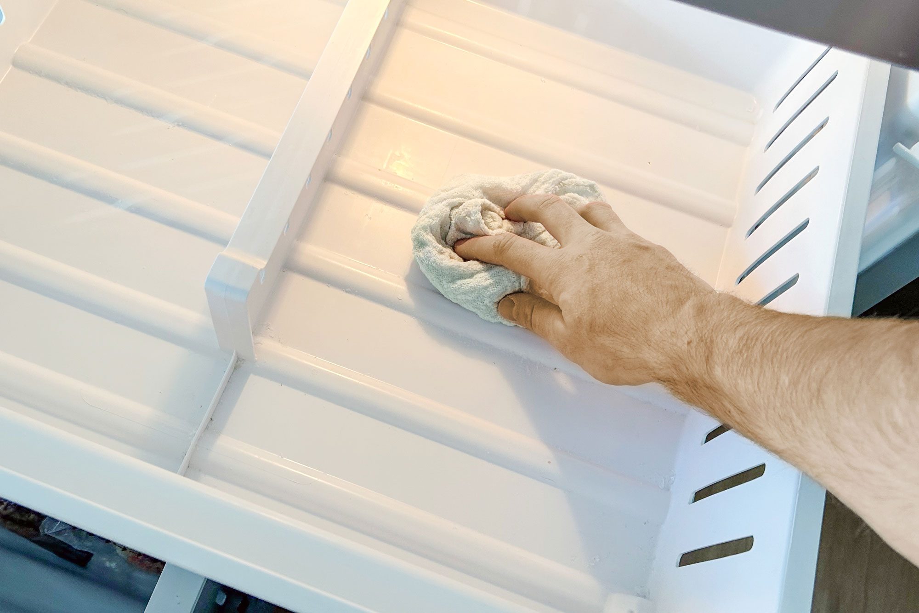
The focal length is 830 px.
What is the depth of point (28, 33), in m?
0.63
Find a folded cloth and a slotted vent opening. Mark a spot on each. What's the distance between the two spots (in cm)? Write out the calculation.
Folded cloth: pixel (481, 220), depth ≈ 57.6 cm
Slotted vent opening: pixel (801, 110), depth ≈ 62.6 cm
Difference in the image plane ≈ 26.0 cm
Depth difference = 62.6 − 57.6 = 5.0 cm
Distance = √(difference in the image plane² + depth difference²) = √(26.0² + 5.0²) = 26.5 cm
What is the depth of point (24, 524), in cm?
48.9
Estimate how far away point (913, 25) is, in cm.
29.7
